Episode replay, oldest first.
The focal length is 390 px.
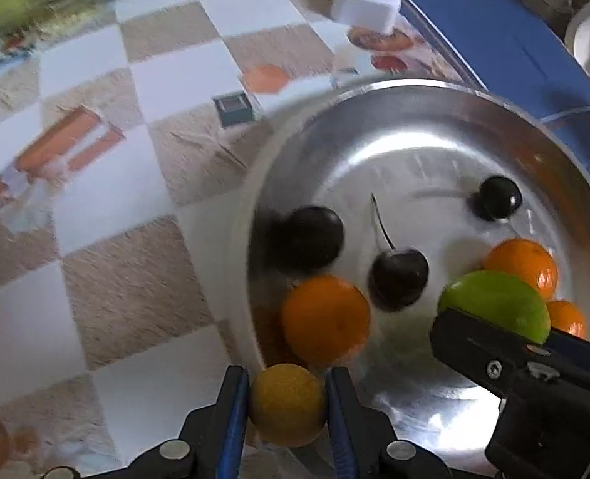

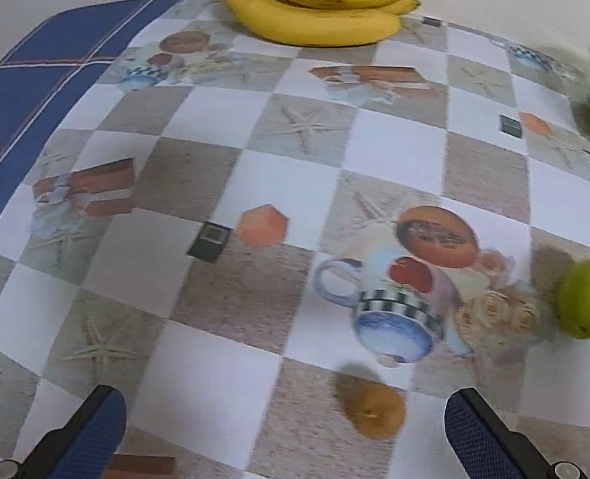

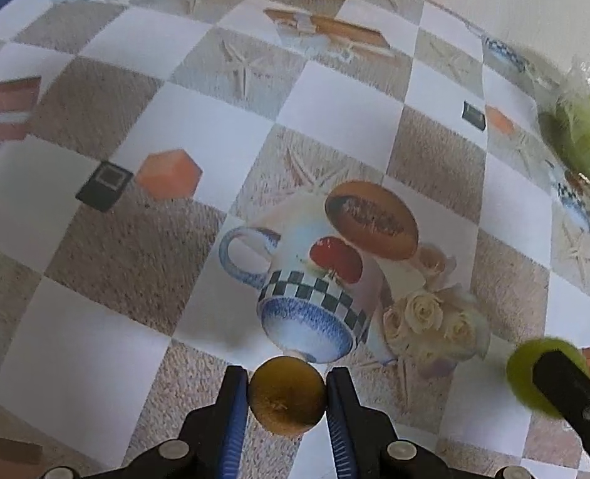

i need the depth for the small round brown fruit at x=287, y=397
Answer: About 108 millimeters.
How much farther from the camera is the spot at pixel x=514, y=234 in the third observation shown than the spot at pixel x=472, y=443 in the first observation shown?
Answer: 61 millimeters.
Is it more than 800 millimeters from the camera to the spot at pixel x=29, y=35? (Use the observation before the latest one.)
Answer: No.
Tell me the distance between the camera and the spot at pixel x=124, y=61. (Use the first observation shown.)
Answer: About 228 millimeters.
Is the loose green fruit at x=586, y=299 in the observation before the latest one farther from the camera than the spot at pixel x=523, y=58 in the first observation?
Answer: No.
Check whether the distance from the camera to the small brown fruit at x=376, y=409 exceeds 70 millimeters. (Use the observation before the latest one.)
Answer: Yes.
